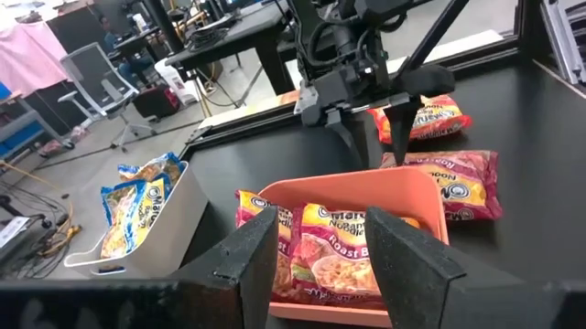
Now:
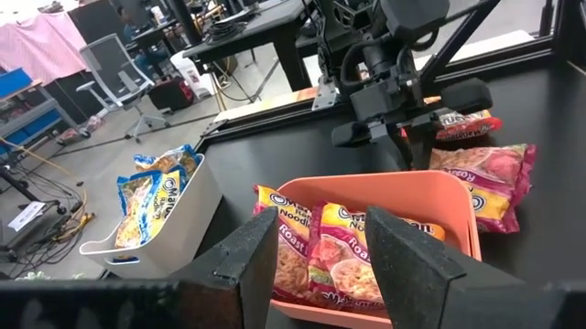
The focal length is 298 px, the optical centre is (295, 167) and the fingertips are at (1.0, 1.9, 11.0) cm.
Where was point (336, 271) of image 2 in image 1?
[317, 268]
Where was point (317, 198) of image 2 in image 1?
[297, 200]
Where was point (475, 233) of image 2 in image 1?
[444, 225]
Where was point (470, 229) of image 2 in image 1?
[440, 221]
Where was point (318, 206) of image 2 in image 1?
[298, 207]
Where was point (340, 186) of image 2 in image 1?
[318, 187]
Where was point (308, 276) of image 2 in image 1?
[291, 274]
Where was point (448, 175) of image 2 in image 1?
[419, 170]
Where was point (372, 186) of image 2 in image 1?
[348, 185]
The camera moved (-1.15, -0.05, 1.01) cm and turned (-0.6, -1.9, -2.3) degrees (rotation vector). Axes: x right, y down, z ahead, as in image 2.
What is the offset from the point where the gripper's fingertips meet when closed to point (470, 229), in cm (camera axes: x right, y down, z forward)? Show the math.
In image 1: (440, 221)
Lens distortion: small
Without the rotation = (440, 221) rotated by (0.6, 1.9, 2.3) degrees = (450, 225)
Disparity in x = 450 - 470 = -20 px
Pixels from centre = 450 - 295 = 155 px
Depth = (focal length * move right - pixels from centre * move ahead) / disparity = (298 * (-1.15) - 155 * 1.01) / (-20) = (-342.7 - 156.55) / (-20) = -499.25 / (-20) = 25.0 cm
Right of the camera ≈ 14.8 cm
Down from the camera ≈ 5.3 cm
Offset = (right, down, depth) - fingertips = (14.8, 5.3, 25.0) - (1.0, 1.9, 11.0) = (13.8, 3.4, 14.0) cm
Between the fingers? no
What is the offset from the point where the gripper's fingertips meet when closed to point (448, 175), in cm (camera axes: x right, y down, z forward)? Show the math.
In image 1: (419, 170)
Lens distortion: small
Without the rotation = (419, 170) rotated by (0.6, 1.9, 2.3) degrees = (431, 172)
Disparity in x = 431 - 448 = -17 px
Pixels from centre = 431 - 295 = 136 px
Depth = (focal length * move right - pixels from centre * move ahead) / disparity = (298 * (-1.15) - 136 * 1.01) / (-17) = (-342.7 - 137.36) / (-17) = -480.06 / (-17) = 28.2 cm
Right of the camera = (x - centre x) * depth / focal length = (448 - 295) * 28.2 / 298 = 14.5 cm
Down from the camera = (y - centre y) * depth / focal length = (175 - 167) * 28.2 / 298 = 0.8 cm
Offset = (right, down, depth) - fingertips = (14.5, 0.8, 28.2) - (1.0, 1.9, 11.0) = (13.5, -1.1, 17.2) cm
Between the fingers? no
